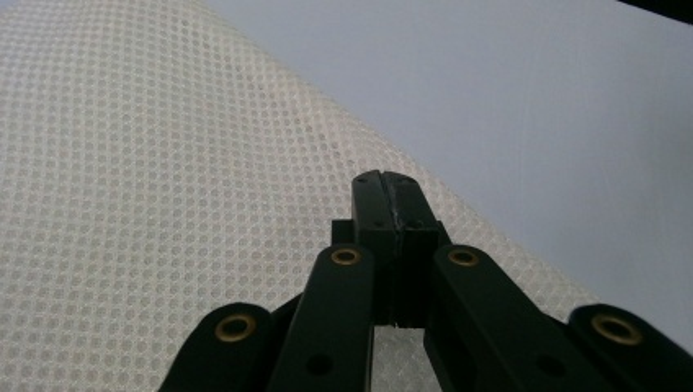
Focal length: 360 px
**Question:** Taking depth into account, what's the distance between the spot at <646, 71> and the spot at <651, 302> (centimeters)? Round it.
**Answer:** 11 cm

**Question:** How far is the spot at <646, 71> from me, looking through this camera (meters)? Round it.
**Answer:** 0.16 m

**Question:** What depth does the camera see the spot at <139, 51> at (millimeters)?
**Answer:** 140 mm

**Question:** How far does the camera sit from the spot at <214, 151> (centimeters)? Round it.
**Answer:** 11 cm

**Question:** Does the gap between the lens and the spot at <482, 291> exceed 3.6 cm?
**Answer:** Yes

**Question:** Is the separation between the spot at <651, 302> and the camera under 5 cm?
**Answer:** No

